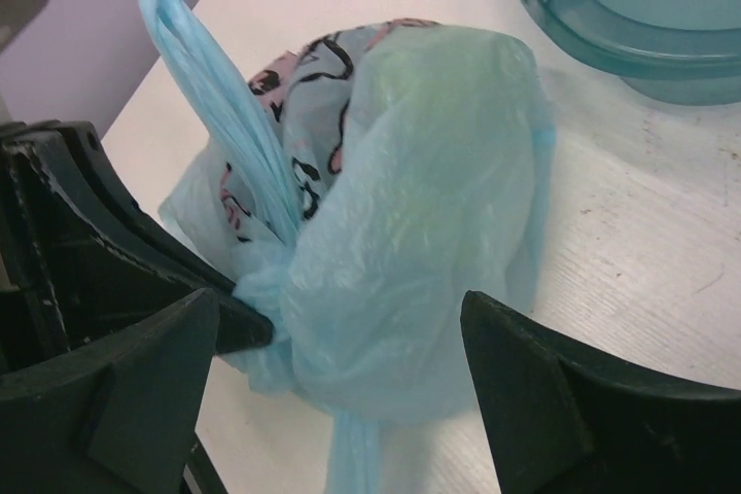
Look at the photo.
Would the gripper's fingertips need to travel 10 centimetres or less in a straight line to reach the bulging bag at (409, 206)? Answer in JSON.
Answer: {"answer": true}
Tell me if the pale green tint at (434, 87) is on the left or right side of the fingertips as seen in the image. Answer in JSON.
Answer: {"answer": "right"}
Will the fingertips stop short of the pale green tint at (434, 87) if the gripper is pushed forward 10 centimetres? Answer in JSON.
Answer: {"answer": false}
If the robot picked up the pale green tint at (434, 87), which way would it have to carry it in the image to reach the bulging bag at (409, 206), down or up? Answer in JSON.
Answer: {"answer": "down"}
